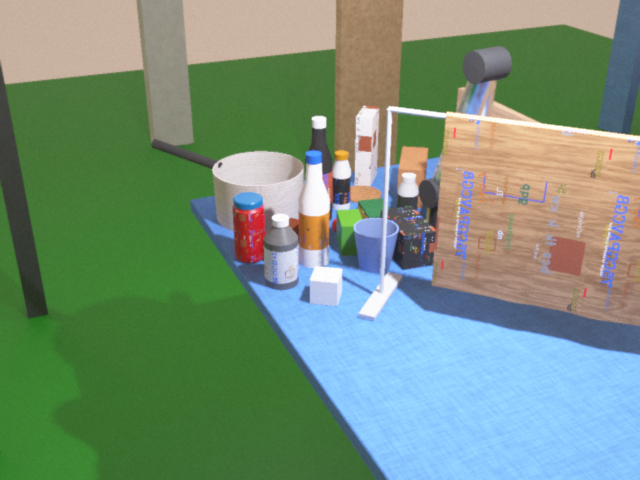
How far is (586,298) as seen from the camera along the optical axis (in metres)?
1.27

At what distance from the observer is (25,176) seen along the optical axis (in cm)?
406.2

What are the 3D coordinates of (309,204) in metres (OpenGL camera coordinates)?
(-0.020, 0.068, -1.485)

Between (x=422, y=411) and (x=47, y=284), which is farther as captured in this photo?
(x=47, y=284)

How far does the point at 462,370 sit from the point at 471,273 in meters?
0.18

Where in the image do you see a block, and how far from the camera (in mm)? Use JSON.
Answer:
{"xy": [326, 286], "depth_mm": 1407}

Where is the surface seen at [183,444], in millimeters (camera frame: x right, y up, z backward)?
(-399, -597, -2278)

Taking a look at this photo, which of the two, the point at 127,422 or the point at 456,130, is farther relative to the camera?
the point at 127,422

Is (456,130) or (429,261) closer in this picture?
(456,130)

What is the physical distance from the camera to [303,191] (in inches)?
58.73

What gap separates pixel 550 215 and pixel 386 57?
179.0 cm

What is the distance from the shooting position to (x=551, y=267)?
1.28m

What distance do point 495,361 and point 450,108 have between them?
3.99 metres

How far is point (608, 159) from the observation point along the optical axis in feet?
3.83

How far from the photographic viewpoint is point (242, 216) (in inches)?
59.52

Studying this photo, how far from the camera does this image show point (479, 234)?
51.20 inches

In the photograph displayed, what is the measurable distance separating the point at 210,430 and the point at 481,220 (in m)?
1.34

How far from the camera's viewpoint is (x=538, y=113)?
4991 millimetres
